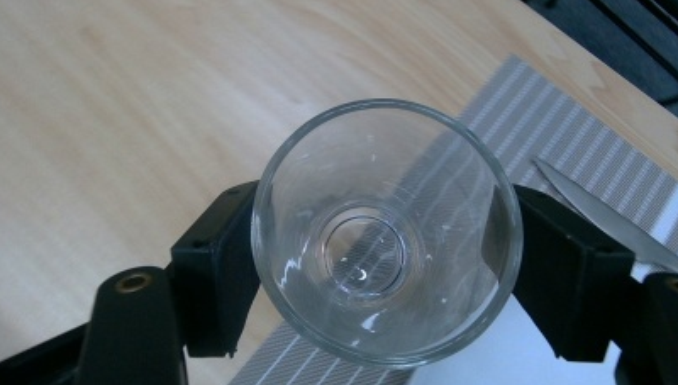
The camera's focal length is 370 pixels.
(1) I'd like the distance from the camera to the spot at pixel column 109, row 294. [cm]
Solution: Around 6.5 cm.
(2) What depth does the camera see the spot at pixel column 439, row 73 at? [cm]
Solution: Approximately 26.5 cm.
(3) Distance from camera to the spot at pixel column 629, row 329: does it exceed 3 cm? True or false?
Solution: true
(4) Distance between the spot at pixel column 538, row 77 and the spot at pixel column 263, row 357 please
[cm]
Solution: roughly 27.1 cm
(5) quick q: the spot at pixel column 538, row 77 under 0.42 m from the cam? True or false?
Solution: true
